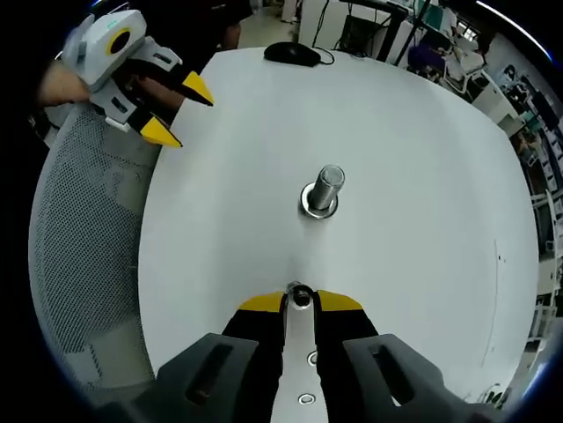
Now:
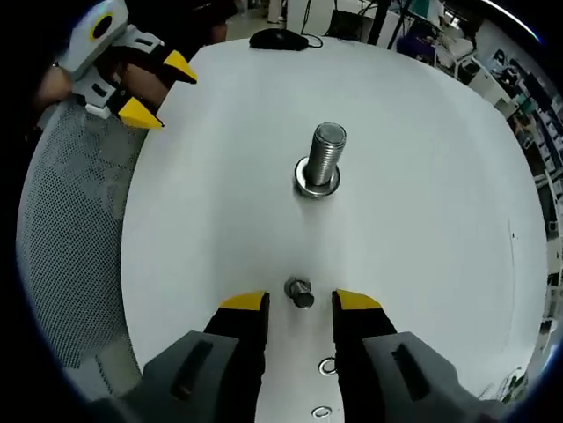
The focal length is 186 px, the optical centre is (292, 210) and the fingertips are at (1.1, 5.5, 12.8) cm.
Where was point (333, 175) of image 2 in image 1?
[333, 202]
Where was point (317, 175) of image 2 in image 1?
[319, 202]
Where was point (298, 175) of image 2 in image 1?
[303, 200]
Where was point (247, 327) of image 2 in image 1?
[266, 329]
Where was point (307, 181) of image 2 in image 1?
[310, 205]
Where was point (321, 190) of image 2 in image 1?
[322, 213]
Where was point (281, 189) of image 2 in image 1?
[287, 209]
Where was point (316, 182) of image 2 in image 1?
[317, 207]
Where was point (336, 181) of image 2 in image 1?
[334, 206]
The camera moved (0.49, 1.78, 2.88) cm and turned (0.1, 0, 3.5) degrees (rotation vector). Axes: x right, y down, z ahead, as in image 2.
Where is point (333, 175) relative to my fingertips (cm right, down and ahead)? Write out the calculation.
Match in image 1: (333, 202)
Lens distortion: small
Corrected for the turn = (333, 202) rotated by (-0.1, 0, -3.5) degrees = (332, 200)
Shift in y = 200 - 175 = 25 px
Pixels from centre = 200 - 210 = -10 px
Depth = (focal length · move down - pixels from centre · move ahead) / shift = (186 · 1.78 - (-10) · 2.88) / 25 = (331.08 - (-28.8)) / 25 = 359.88 / 25 = 14.4 cm
Right of the camera ≈ 3.3 cm
Down from the camera ≈ -2.8 cm
From the fingertips = (right, down, depth) - fingertips = (3.3, -2.8, 14.4) - (1.1, 5.5, 12.8) = (2.2, -8.3, 1.6) cm
Between the fingers? no
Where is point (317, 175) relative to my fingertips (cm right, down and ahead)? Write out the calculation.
Match in image 1: (319, 202)
Lens distortion: small
Corrected for the turn = (319, 202) rotated by (-0.1, 0, -3.5) degrees = (318, 201)
Shift in y = 201 - 175 = 26 px
Pixels from centre = 201 - 210 = -9 px
Depth = (focal length · move down - pixels from centre · move ahead) / shift = (186 · 1.78 - (-9) · 2.88) / 26 = (331.08 - (-25.92)) / 26 = 357 / 26 = 13.7 cm
Right of the camera = (x - centre x) · depth / focal length = (317 - 292) · 13.7 / 186 = 1.8 cm
Down from the camera = (y - centre y) · depth / focal length = (175 - 210) · 13.7 / 186 = -2.6 cm
From the fingertips = (right, down, depth) - fingertips = (1.8, -2.6, 13.7) - (1.1, 5.5, 12.8) = (0.7, -8.1, 0.9) cm
Between the fingers? no
